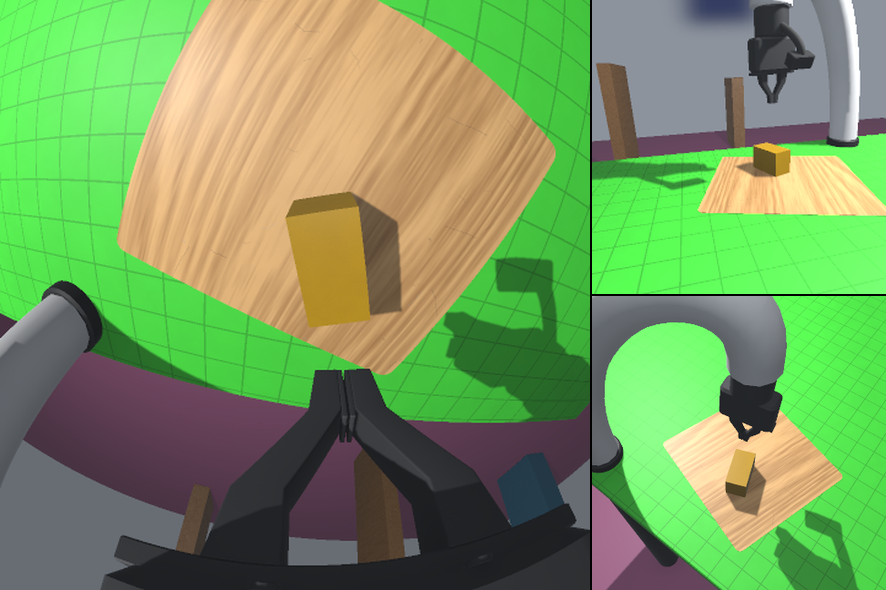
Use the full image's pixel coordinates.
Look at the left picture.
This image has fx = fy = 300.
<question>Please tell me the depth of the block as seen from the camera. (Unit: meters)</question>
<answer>0.174</answer>
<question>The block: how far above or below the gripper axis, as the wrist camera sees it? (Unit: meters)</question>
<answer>0.006 up</answer>
